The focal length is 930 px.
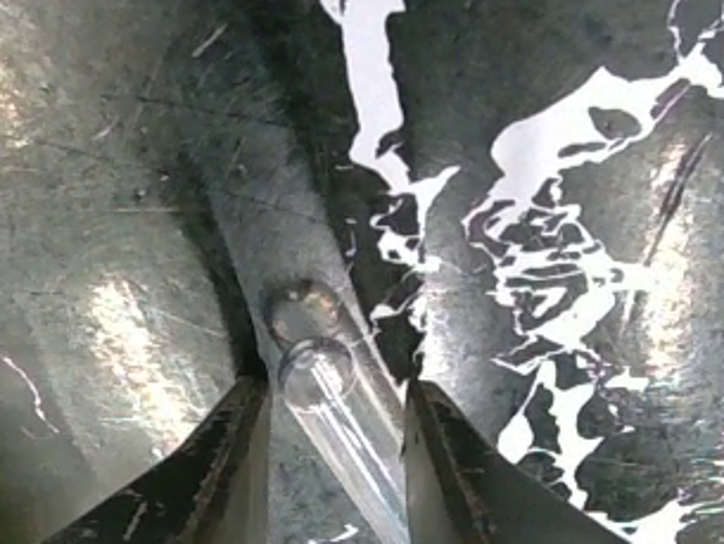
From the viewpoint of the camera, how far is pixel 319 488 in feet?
0.558

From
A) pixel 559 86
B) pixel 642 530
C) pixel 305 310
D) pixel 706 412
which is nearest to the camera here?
pixel 559 86

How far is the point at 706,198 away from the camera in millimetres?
132

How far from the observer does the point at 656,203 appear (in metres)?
0.132

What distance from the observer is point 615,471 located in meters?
0.180

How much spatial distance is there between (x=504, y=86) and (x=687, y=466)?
102mm

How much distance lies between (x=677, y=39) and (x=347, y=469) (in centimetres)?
9.0

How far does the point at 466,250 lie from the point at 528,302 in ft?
0.052

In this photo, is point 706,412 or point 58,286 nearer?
point 58,286

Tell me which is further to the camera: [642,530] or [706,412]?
[642,530]

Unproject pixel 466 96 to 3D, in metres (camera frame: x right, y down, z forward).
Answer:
(0.013, -0.022, 0.115)

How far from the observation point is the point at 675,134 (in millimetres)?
123

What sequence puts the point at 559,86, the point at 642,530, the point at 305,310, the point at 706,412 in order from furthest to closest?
the point at 642,530 → the point at 706,412 → the point at 305,310 → the point at 559,86

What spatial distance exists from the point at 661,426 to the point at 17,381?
0.112m

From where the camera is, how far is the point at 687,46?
0.114 metres

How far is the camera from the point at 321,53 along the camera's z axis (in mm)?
108

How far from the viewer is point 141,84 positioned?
108mm

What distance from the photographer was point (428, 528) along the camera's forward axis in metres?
0.108

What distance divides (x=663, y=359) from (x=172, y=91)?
0.095 metres

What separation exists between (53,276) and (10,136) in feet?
0.076

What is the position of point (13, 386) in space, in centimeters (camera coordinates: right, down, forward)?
(-5.3, 1.7, 14.1)

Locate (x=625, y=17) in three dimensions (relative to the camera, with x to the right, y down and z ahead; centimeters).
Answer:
(3.1, -3.0, 11.0)
